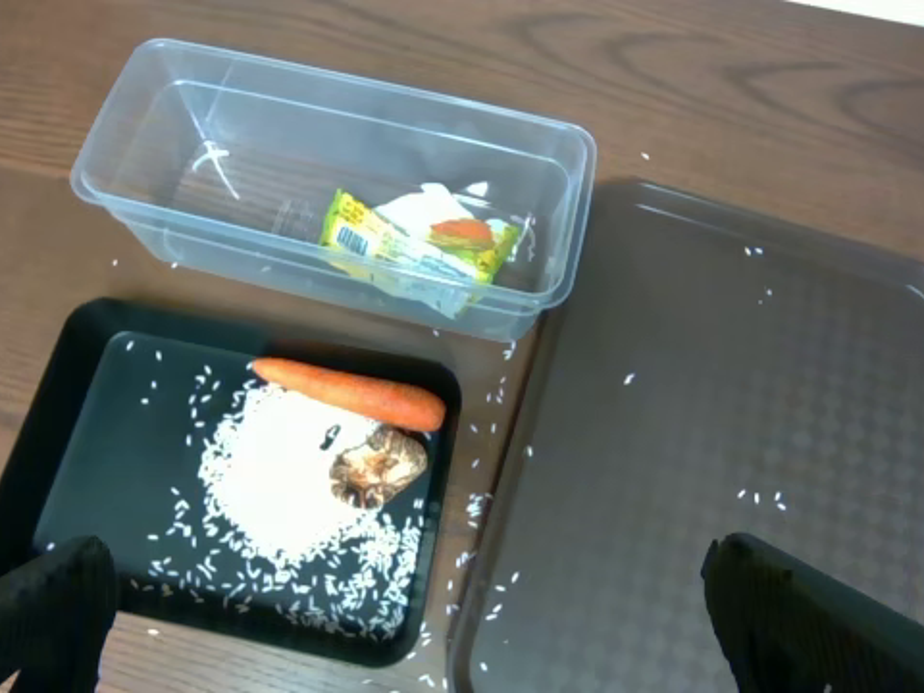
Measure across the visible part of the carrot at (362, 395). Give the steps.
Physical size ≈ 13.5 cm
Edges: (253, 368), (444, 416)
Size in pixels = sqrt((444 - 253)^2 + (416 - 368)^2) = 197 px
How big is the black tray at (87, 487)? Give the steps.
Physical size ≈ 27.6 cm
Edges: (23, 429), (438, 522)
Size in pixels = sqrt((438 - 23)^2 + (522 - 429)^2) = 425 px
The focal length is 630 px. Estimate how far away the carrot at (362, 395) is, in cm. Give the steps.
Distance = focal length * physical size / size in pixels = 630 * 13.5 / 197 = 43.2 cm
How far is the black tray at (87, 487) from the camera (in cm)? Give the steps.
Distance = focal length * physical size / size in pixels = 630 * 27.6 / 425 = 40.9 cm
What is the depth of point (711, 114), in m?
0.529
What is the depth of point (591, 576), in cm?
40.1
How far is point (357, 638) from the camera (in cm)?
38.7
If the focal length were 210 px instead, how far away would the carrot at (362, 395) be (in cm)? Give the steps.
Distance = focal length * physical size / size in pixels = 210 * 13.5 / 197 = 14.4 cm
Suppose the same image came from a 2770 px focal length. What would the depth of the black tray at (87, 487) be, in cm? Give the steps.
Distance = focal length * physical size / size in pixels = 2770 * 27.6 / 425 = 179.9 cm
